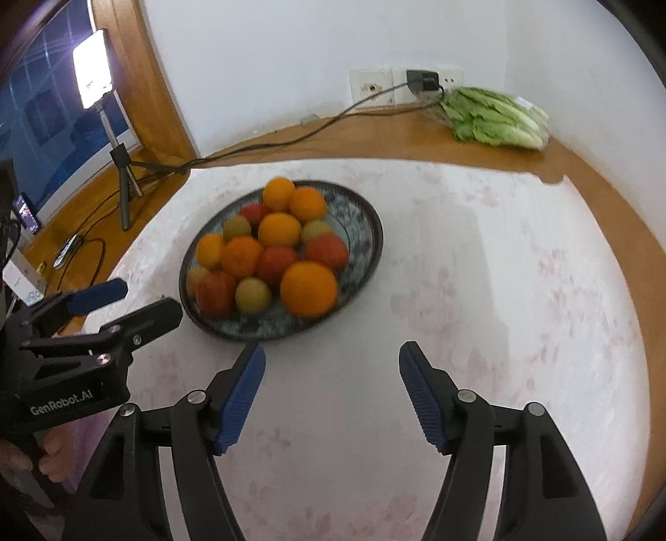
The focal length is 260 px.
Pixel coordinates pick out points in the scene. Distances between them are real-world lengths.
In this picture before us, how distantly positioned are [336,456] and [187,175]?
489 mm

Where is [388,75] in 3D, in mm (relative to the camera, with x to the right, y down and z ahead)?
(108, -410, 385)

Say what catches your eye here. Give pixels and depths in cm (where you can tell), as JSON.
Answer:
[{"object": "wall sockets", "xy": [406, 96], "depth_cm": 42.4}, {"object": "cloth", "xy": [479, 291], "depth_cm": 16.6}, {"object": "black cable", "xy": [275, 144]}, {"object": "dark patterned plate", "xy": [366, 221], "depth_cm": 20.7}, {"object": "large orange", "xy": [309, 288], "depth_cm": 14.7}, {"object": "light", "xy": [121, 167]}]

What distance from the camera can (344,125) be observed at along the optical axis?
0.399 metres

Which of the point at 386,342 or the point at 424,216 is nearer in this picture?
the point at 386,342

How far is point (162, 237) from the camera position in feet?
0.888

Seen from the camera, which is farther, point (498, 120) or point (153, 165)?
point (153, 165)

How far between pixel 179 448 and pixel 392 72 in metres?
0.591

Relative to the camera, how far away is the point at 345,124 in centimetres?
40.2

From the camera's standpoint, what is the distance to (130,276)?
239mm

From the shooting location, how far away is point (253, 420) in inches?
5.41

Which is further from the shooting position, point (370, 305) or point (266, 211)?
point (266, 211)

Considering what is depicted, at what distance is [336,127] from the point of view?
39.5cm

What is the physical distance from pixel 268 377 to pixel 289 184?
6.63 inches

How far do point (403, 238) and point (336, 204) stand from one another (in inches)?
2.80

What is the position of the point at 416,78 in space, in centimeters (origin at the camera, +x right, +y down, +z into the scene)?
(15.4, -37.9, 35.1)

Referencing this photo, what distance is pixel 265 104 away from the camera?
1.289ft

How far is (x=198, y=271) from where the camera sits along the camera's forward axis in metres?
0.177
